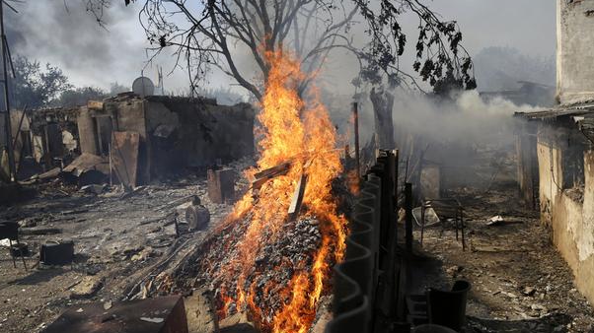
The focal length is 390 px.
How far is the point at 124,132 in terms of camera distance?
1839 cm

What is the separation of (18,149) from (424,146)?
2352 centimetres

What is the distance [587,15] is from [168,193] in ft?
50.2

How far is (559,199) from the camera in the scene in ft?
29.9

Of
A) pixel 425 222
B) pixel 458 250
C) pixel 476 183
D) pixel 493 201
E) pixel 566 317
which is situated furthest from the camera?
pixel 476 183

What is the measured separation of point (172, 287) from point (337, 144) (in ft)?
61.0

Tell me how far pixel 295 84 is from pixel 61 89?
40286 mm

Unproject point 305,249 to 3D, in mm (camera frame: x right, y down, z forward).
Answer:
(150, 1473, 6930)

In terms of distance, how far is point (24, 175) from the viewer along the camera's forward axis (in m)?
23.1

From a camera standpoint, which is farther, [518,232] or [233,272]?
[518,232]

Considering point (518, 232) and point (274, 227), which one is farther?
point (518, 232)

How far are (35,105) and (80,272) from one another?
3901 cm

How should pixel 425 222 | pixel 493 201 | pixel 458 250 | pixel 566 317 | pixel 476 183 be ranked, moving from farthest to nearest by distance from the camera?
pixel 476 183 → pixel 493 201 → pixel 425 222 → pixel 458 250 → pixel 566 317

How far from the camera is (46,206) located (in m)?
15.5

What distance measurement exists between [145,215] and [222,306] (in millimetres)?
8269

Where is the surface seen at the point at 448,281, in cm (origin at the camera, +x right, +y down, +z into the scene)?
(317, 240, 817)

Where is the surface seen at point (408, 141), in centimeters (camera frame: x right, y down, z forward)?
(514, -116, 1799)

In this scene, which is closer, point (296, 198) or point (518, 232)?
point (296, 198)

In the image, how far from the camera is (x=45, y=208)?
15.2 meters

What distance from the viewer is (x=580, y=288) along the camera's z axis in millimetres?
7119

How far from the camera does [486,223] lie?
11896 mm

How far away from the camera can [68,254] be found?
9.88 m

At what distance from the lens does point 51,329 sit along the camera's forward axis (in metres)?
3.87
